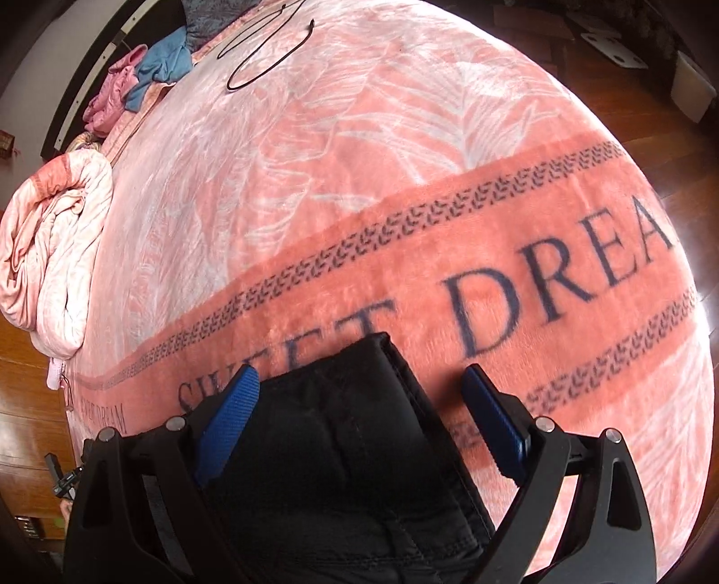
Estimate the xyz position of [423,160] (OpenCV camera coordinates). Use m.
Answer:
(0.036, -0.078, 0.143)

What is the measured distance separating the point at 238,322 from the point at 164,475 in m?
0.126

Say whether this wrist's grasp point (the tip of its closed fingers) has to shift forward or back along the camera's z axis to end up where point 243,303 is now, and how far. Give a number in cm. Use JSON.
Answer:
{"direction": "forward", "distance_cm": 3.5}

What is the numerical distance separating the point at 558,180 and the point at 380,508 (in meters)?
0.191

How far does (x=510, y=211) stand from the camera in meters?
0.121

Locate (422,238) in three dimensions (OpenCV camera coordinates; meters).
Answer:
(0.030, -0.028, 0.133)

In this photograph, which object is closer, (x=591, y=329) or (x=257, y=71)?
(x=591, y=329)

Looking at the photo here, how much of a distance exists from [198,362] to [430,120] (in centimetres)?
23.1

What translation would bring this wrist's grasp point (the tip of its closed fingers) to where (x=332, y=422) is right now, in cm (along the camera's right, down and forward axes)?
(-1.5, 2.4, -0.7)

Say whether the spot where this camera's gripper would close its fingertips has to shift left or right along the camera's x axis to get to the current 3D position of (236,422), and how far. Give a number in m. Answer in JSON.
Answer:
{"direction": "left", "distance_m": 0.050}

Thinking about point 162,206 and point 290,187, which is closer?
point 290,187

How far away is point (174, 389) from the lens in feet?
0.592

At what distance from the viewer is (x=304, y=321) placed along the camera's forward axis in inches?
5.72

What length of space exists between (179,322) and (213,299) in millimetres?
51

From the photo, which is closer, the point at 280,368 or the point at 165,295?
the point at 280,368

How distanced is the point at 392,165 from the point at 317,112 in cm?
9.5

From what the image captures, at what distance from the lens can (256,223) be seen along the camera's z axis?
6.93 inches

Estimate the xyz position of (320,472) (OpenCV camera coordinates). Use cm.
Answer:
(-2.0, 8.7, 11.5)

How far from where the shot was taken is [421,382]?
11.8cm

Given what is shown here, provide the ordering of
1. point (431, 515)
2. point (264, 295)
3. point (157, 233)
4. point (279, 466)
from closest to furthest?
point (431, 515), point (279, 466), point (264, 295), point (157, 233)

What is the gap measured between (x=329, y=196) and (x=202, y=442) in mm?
143

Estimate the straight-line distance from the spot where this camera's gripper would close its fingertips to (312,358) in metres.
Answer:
0.029

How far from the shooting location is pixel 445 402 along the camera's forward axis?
11.2 centimetres

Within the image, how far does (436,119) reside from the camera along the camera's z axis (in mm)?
147

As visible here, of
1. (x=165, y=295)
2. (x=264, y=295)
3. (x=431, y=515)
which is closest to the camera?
(x=431, y=515)

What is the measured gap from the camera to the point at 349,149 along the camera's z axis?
0.533ft

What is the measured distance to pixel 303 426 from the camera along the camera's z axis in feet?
0.412
